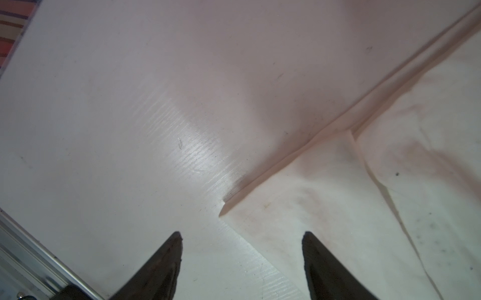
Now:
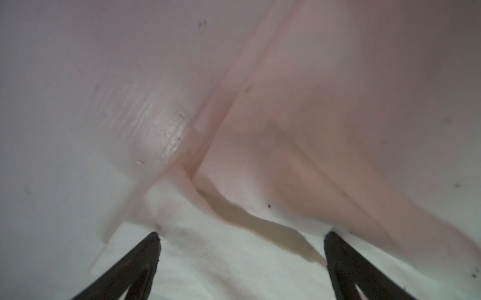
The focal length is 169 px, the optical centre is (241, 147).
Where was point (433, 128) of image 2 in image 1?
out of view
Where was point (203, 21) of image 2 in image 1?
[370, 46]
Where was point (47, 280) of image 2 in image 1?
[143, 234]
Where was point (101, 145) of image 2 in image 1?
[261, 116]
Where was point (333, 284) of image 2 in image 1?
on the gripper
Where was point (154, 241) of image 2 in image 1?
on the gripper
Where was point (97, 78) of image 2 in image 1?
[283, 69]
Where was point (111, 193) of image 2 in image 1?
[249, 155]
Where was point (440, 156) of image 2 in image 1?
out of view
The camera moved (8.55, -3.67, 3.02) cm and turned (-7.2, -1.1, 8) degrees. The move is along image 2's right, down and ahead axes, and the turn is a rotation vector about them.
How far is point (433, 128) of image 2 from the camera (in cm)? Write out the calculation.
Match in image 1: out of view, so can't triangulate
Depth by eye ≈ 7.2 cm
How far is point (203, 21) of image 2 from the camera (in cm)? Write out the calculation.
Match in image 1: (370, 46)
Lens distortion: small, but non-square pixels can throw off triangulation
Depth by eye ≈ 6.3 cm
